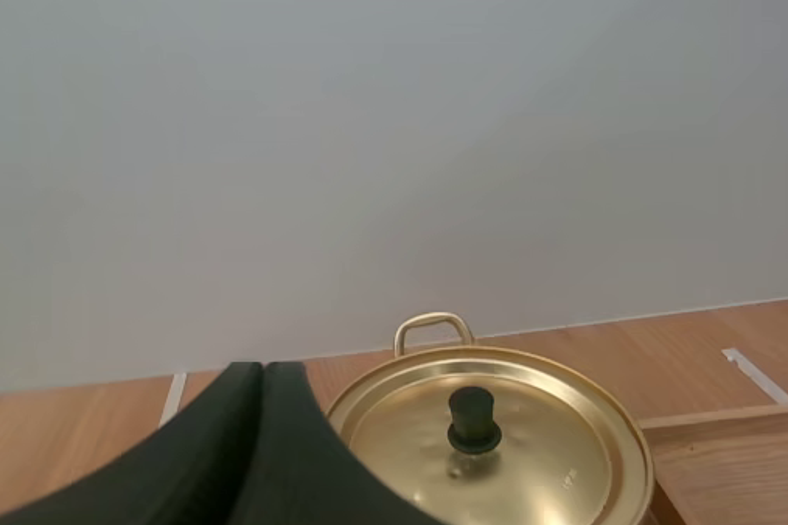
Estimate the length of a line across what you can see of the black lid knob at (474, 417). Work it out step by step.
Actual size ~ 3.3 cm
Opposite edges: (474, 387), (474, 452)
Size in the image = 452 - 387 = 65 px
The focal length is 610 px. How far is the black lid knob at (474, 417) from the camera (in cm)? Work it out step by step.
Depth = focal length * actual size / size in the image = 610 * 3.3 / 65 = 31.0 cm
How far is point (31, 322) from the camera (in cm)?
51.5
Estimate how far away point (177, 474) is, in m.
0.072
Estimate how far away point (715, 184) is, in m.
0.476
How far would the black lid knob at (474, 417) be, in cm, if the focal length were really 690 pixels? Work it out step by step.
Depth = focal length * actual size / size in the image = 690 * 3.3 / 65 = 35.0 cm
